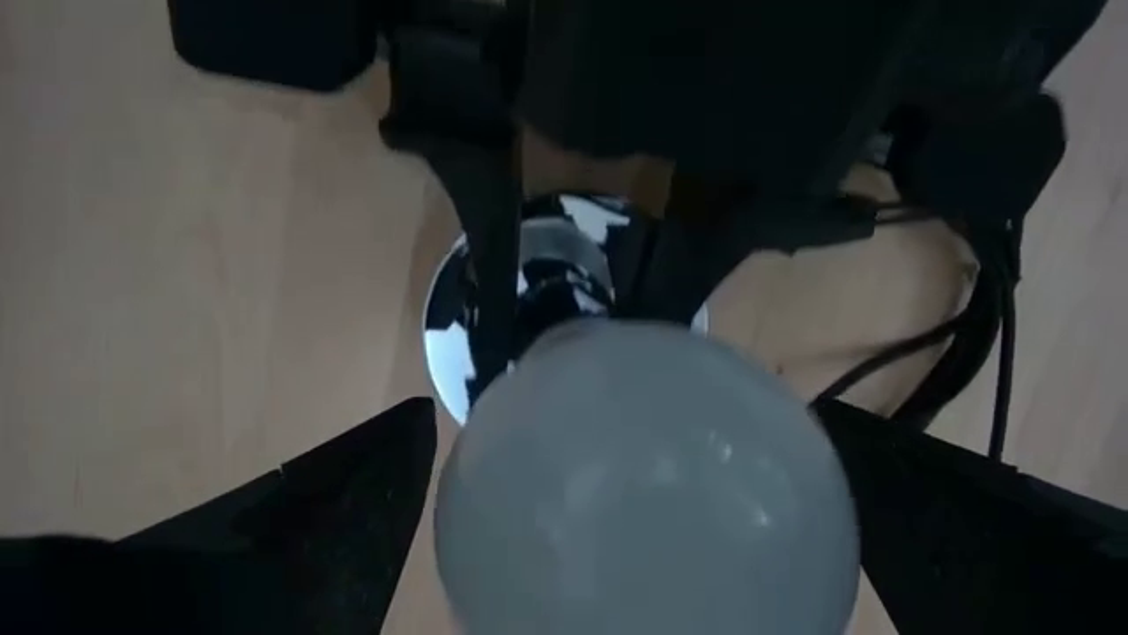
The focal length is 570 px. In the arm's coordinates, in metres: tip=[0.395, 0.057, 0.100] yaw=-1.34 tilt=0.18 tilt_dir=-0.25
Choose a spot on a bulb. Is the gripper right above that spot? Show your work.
Bulb: at (644, 477)
Going straight down, the gripper lands at: (622, 417)
Gap right in the picture ~ -0.004 m
Gap up in the picture ~ 0.006 m, ignoring height (the point only appears below the landing spot because of the viewpoint)
Picture right, in the arm's axes = (cos(yaw), sin(yaw)) = (cos(-1.34), sin(-1.34)) = (0.229, -0.973)
Picture up, in the arm's axes = (-sin(yaw), cos(yaw)) = (0.973, 0.229)
Move = gap right * picture right + gap up * picture up = -0.004 * (0.229, -0.973) + 0.006 * (0.973, 0.229) = (0.005, 0.005) m
Target = tip + move = (0.395, 0.057) + (0.005, 0.005) = (0.400, 0.062) m
Distance to move = sqrt(0.005**2 + 0.005**2) = 0.007 m
Lined up (within 0.02 m)? 0.007 < 0.02, so yes
